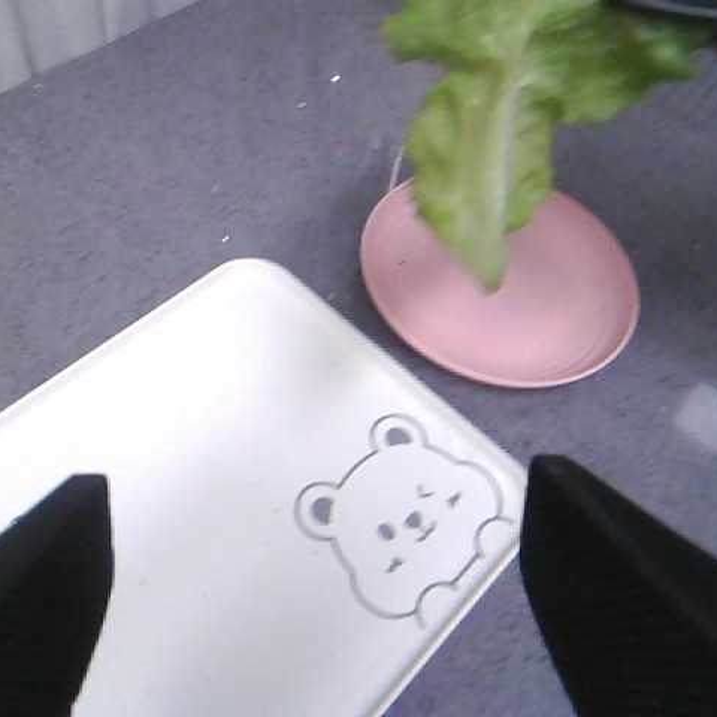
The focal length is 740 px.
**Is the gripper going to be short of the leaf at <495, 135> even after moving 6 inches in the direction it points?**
yes

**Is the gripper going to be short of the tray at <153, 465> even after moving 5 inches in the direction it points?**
yes

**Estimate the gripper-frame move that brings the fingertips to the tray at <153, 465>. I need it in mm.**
92 to the left, 169 down and 283 forward

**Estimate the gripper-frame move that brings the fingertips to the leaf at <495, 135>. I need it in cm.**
8 to the right, 3 up and 22 forward

